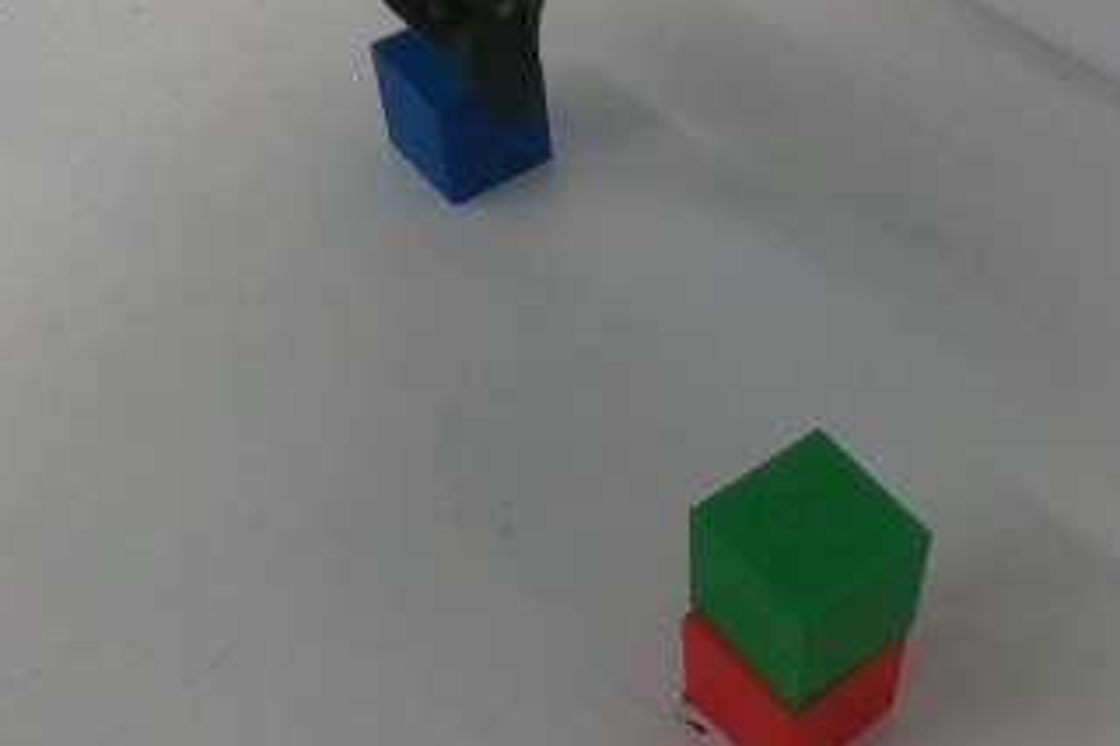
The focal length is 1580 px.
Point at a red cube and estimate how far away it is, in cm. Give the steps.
Pixel: (799, 716)
Edges: (683, 695), (881, 718)
Size in the image = √((881 − 683)² + (718 − 695)²) = 199 px
Actual size ≈ 6.5 cm
Distance = focal length × actual size ÷ size in the image = 1580 × 6.5 ÷ 199 = 51.6 cm
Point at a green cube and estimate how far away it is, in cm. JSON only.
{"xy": [813, 544], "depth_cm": 43.7}
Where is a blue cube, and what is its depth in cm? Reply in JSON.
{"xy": [456, 117], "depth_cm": 62.0}
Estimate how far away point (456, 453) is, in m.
0.58
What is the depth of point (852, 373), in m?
0.61
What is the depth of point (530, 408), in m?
0.59
